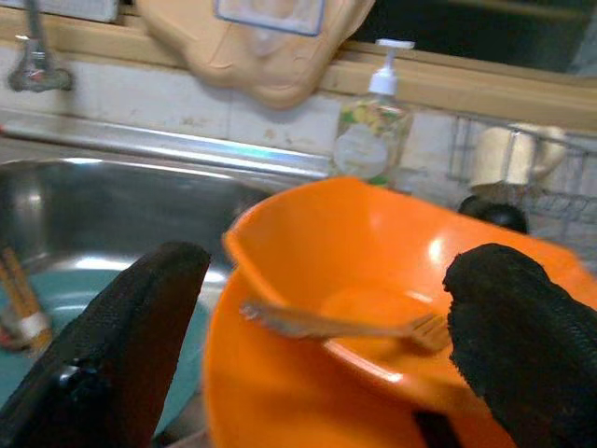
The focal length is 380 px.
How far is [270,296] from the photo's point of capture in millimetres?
132

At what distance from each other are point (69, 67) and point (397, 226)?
513 mm

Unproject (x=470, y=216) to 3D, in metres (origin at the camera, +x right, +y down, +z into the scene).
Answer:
(0.156, -0.005, 0.339)

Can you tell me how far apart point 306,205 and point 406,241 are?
78mm

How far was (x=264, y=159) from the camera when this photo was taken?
1.708ft

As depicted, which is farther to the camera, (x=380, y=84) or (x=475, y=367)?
(x=380, y=84)

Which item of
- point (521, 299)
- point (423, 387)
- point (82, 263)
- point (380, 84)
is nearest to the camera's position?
point (521, 299)

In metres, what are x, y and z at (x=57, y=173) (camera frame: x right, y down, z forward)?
(-0.295, -0.059, 0.454)

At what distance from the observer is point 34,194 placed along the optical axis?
1.448ft

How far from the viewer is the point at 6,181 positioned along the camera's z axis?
42.1 cm

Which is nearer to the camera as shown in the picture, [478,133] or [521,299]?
[521,299]

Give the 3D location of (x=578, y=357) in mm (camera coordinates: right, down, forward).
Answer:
(46, 22, 61)

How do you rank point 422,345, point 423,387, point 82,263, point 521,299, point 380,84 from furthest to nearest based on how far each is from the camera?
point 82,263 > point 380,84 > point 422,345 > point 423,387 > point 521,299

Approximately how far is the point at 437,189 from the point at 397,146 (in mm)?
106

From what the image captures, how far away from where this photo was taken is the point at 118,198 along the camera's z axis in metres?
0.477

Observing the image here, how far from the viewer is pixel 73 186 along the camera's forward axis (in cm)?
46.3

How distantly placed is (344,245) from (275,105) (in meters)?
0.316

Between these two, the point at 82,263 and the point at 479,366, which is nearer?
the point at 479,366

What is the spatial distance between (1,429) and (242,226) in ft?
0.448

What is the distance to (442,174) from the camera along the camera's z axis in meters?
0.535

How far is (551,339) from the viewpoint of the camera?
6.6 centimetres

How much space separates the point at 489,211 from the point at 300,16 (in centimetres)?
31.0

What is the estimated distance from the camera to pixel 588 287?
0.202 m
